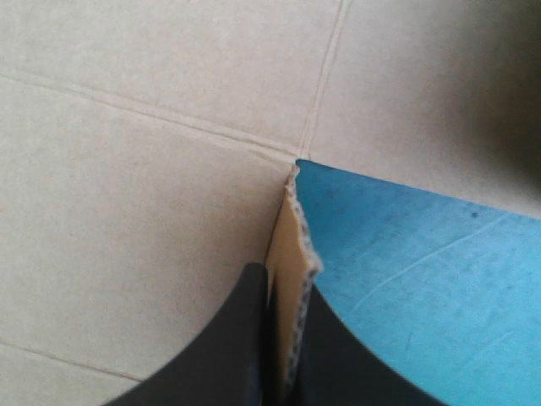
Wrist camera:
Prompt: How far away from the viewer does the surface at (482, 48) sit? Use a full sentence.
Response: The surface at (482, 48) is at a depth of 5.4 inches.

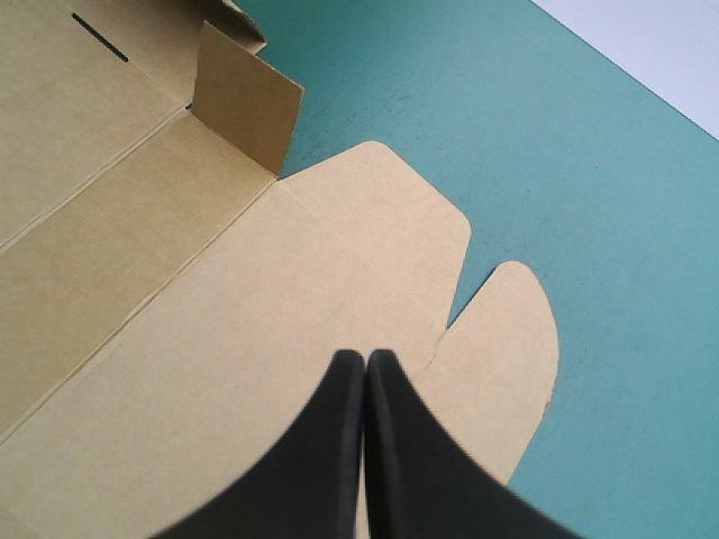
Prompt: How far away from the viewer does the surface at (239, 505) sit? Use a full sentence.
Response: The surface at (239, 505) is at a depth of 2.6 inches.

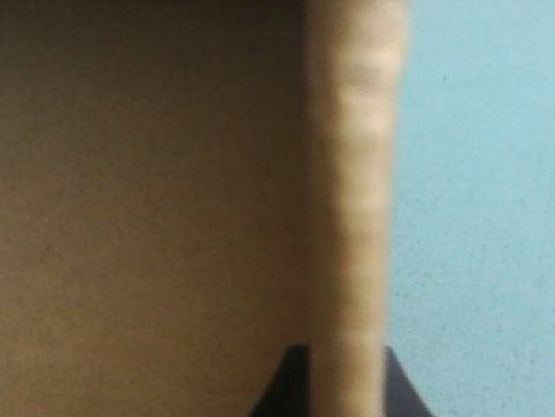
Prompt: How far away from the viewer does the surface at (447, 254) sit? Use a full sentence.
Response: The surface at (447, 254) is at a depth of 16.9 inches.

